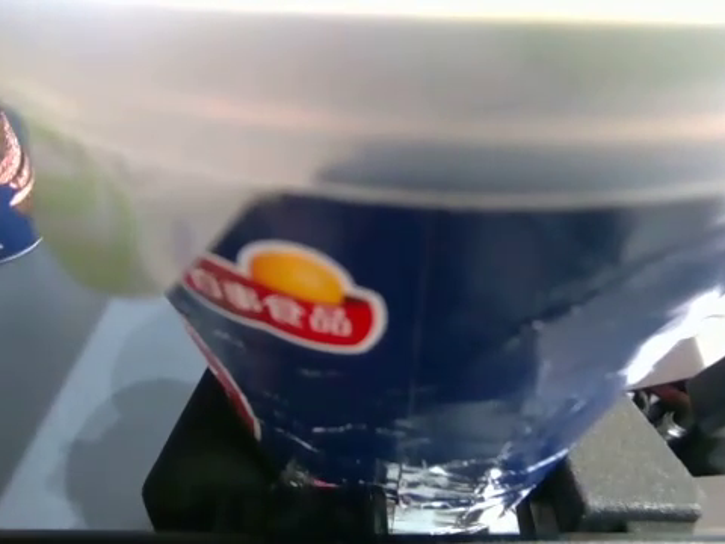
What's the camera's distance to the spot at pixel (x=67, y=381)? Answer in a sentence. -> In this image, the depth of the spot at pixel (x=67, y=381) is roughly 9.8 inches.
What's the camera's distance to the spot at pixel (x=29, y=241)? Answer in a sentence. -> In this image, the depth of the spot at pixel (x=29, y=241) is roughly 11.4 inches.
What's the camera's distance to the spot at pixel (x=37, y=283)? Answer in a sentence. -> In this image, the depth of the spot at pixel (x=37, y=283) is roughly 11.0 inches.
What's the camera's distance to the spot at pixel (x=182, y=361)? Answer in a sentence. -> In this image, the depth of the spot at pixel (x=182, y=361) is roughly 10.4 inches.
